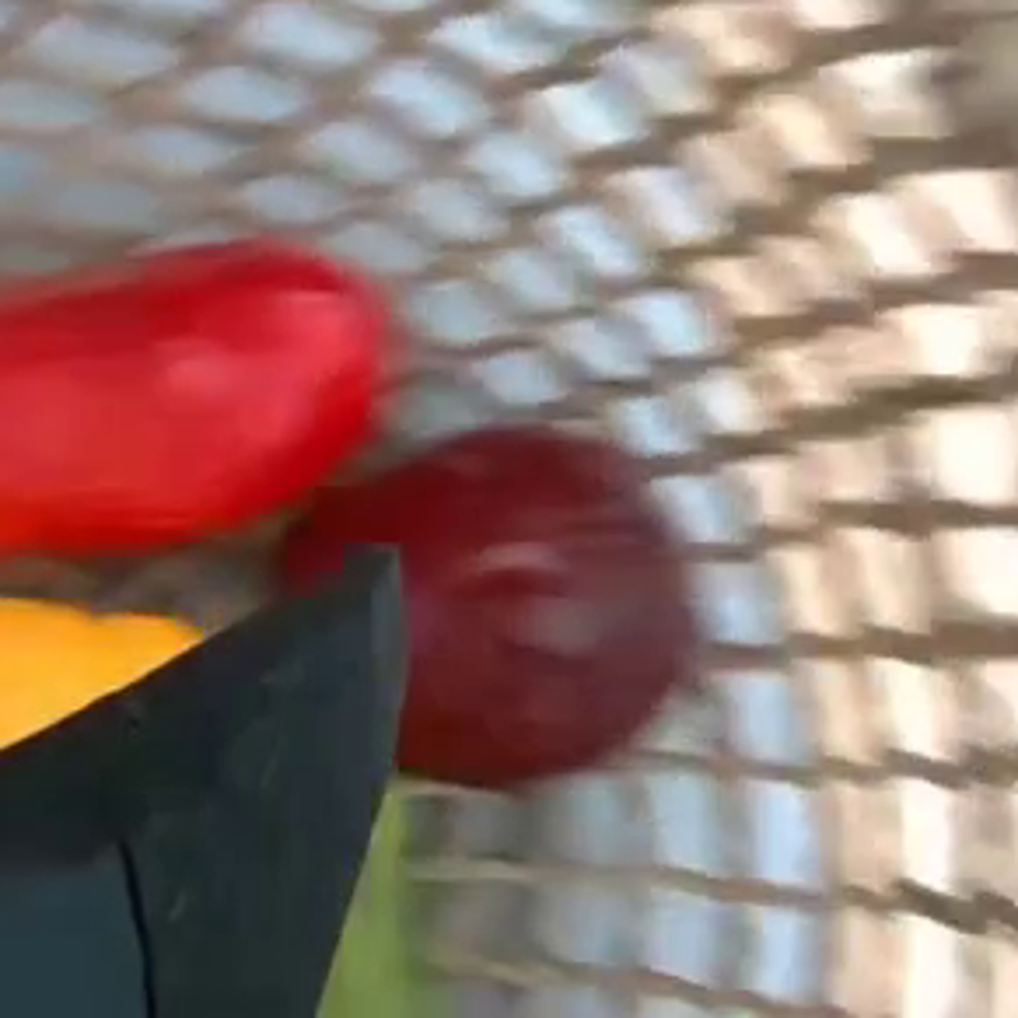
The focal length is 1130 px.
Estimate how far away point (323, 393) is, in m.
0.232
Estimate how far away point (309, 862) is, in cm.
8.0
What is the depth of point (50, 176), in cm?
24.1
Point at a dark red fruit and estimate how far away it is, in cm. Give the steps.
Location: (529, 599)
Edge pixels: (424, 452), (582, 768)
Span in pixels = √((582 - 424)² + (768 - 452)²) = 353 px
Real span ≈ 7.4 cm
Distance from the camera = focal length × real span / span in pixels = 1130 × 7.4 / 353 = 23.7 cm
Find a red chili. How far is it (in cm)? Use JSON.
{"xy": [92, 407], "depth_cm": 20.8}
